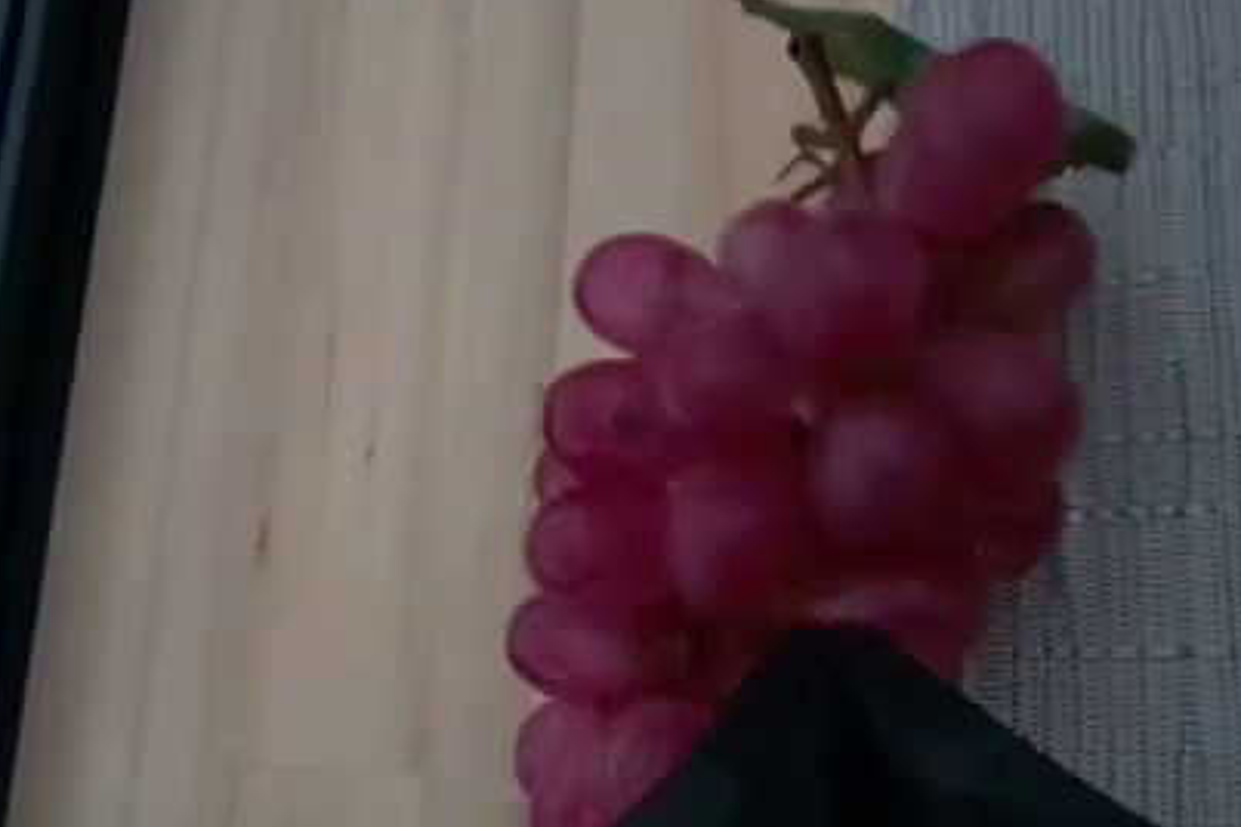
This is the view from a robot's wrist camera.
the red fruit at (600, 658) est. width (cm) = 1.2
